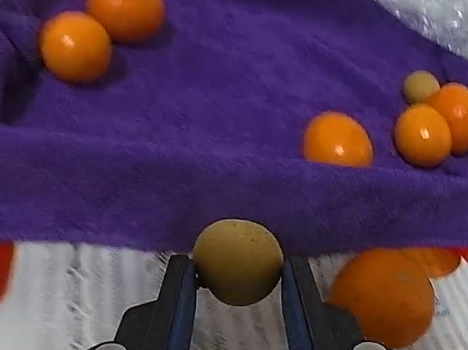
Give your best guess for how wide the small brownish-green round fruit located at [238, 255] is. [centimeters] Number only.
2.6
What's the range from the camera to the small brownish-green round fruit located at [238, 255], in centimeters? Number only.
12.1
